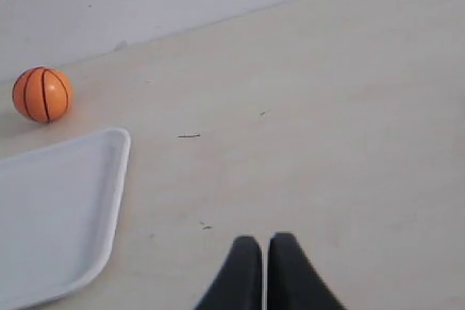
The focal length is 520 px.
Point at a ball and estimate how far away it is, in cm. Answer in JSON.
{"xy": [42, 94], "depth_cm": 54.3}
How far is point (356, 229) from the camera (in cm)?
34.2
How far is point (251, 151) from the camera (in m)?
0.439
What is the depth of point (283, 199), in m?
0.384
